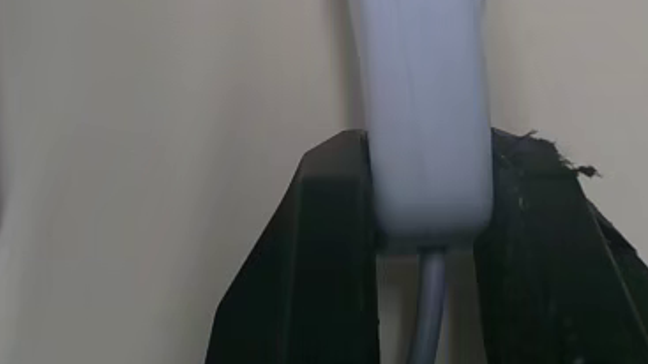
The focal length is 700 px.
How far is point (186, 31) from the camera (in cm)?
12.8
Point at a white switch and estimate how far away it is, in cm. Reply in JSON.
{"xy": [409, 76], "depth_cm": 7.7}
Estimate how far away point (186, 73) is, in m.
0.124
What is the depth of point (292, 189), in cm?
7.7
